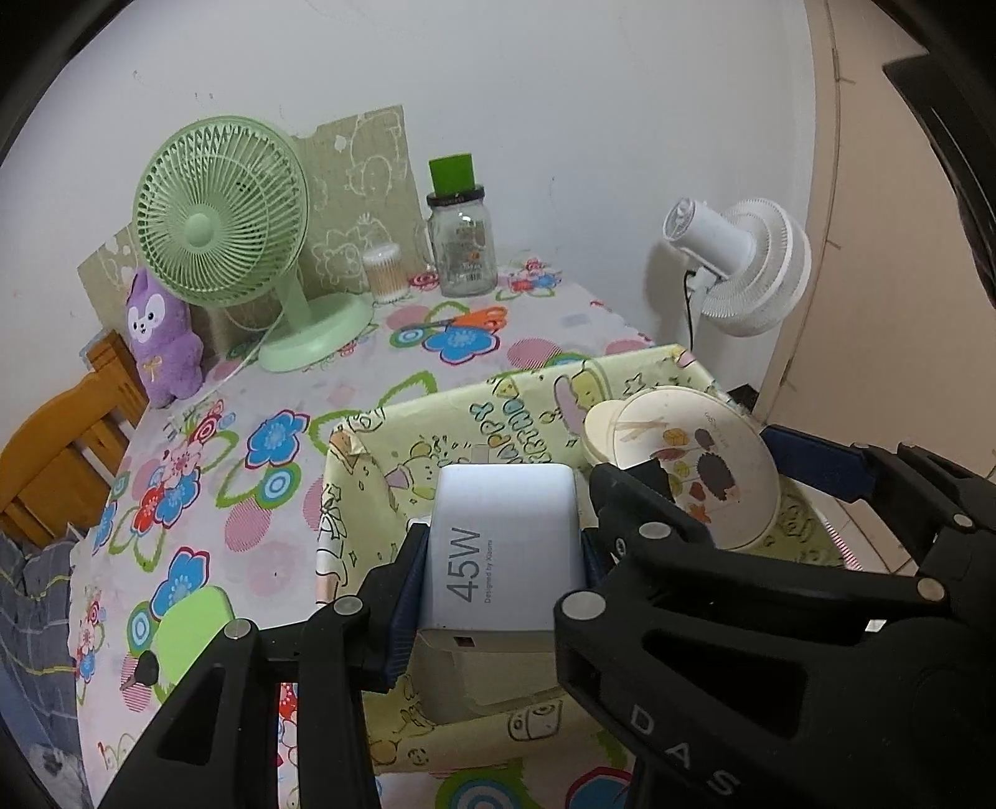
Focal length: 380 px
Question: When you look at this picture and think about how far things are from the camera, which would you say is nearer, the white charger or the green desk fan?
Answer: the white charger

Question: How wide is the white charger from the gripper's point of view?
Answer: roughly 4.2cm

